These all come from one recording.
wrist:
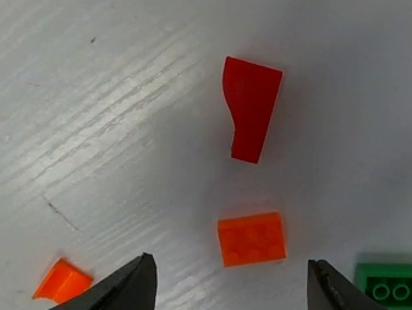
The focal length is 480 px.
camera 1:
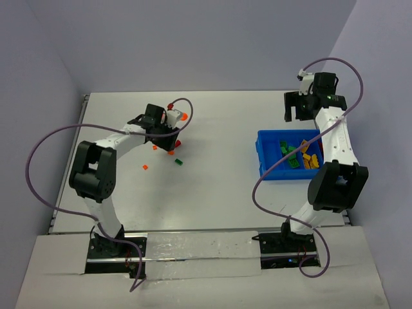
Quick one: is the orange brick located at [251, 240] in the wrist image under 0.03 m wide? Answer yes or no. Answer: yes
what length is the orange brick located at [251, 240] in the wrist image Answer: Around 0.025 m long.
